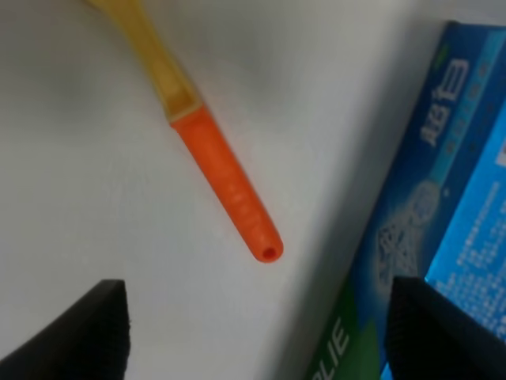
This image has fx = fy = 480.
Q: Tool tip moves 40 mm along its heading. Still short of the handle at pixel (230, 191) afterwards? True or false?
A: true
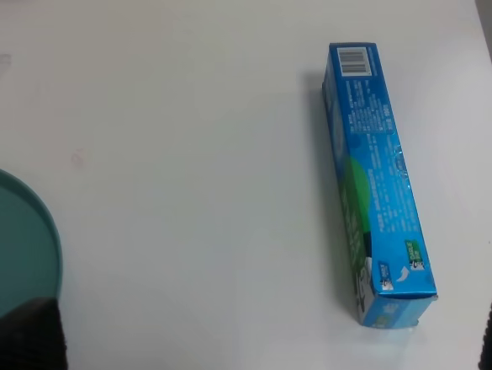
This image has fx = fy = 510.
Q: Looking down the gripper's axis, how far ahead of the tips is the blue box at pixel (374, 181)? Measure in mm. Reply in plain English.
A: Still 251 mm.
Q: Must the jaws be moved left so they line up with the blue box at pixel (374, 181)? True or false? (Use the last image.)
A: false
